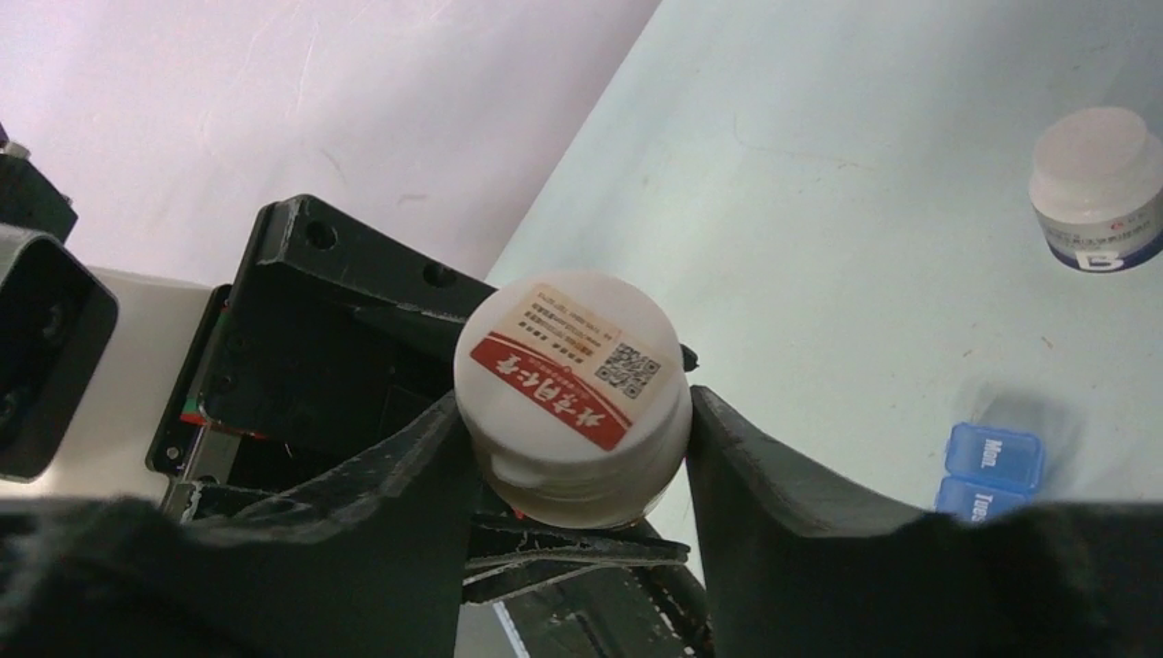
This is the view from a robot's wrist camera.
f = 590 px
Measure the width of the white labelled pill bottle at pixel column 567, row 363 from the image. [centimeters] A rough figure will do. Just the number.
4
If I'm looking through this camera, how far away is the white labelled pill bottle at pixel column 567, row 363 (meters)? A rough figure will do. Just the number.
0.10
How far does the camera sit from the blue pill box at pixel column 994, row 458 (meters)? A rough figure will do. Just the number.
0.29
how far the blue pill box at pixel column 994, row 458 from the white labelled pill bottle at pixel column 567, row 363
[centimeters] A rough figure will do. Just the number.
29
